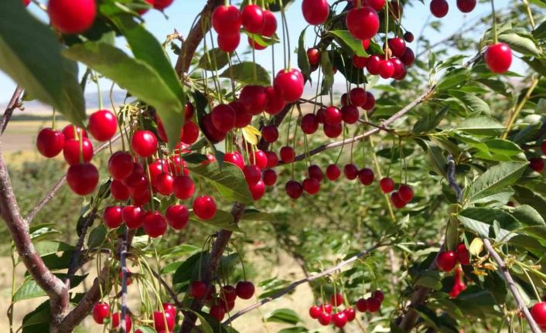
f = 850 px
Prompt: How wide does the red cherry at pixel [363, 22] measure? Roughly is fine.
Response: Looks like 2 centimetres.

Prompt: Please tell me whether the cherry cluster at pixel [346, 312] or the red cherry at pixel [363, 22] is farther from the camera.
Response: The cherry cluster.

